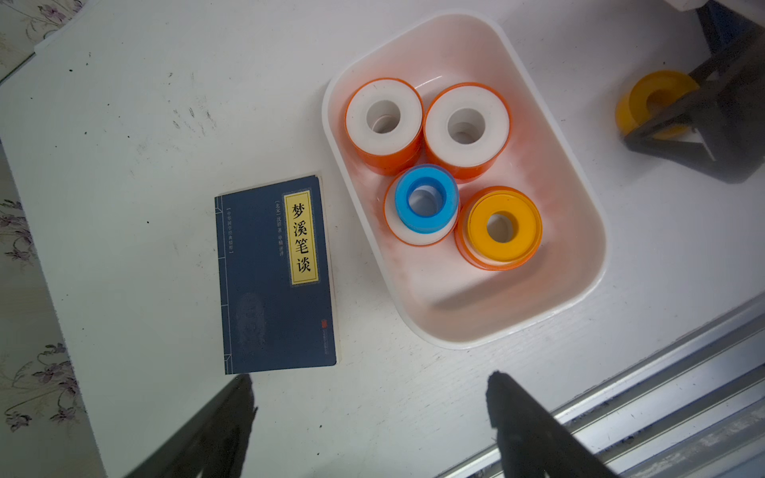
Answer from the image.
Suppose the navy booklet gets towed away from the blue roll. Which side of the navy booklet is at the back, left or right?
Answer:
right
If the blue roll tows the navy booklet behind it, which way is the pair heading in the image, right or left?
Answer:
right
